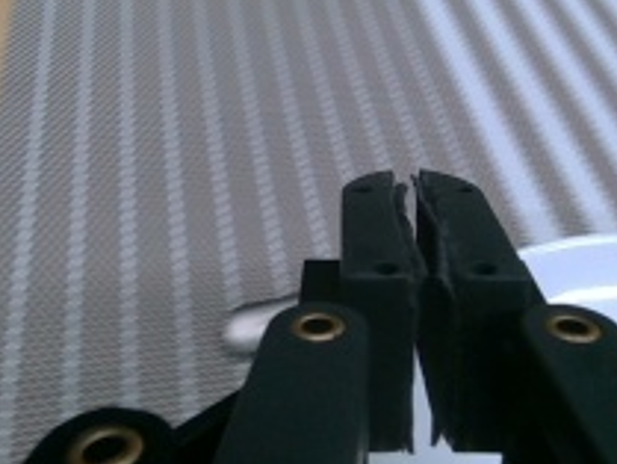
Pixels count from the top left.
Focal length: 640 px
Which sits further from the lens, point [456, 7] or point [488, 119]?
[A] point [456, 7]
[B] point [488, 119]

A

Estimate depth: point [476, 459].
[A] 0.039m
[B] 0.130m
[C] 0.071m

B

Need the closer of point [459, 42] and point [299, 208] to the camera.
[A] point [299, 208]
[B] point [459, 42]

A

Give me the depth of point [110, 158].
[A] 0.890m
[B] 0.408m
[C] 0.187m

C

